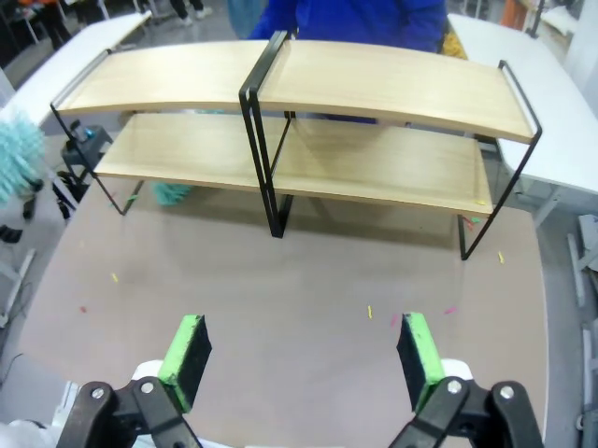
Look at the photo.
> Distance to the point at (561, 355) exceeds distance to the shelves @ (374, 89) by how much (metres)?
0.688 m.
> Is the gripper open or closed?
The gripper is open, with a wide gap between its jaws.
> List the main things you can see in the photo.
Wooden shelves, tables, turquoise fluffy dusters, colourful scraps, gripper jaws
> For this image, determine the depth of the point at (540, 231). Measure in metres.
1.471 m.
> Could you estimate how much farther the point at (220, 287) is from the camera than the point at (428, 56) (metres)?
0.176 m.
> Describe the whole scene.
Two light wood shelf units with black metal frames stand side by side on a brownish table, with small colourful scraps scattered around them. Black gripper jaws with green parts reach in from the bottom of the view, and something fluffy and turquoise is at the left edge. Behind the shelves is a person in blue, with white tables on both sides.
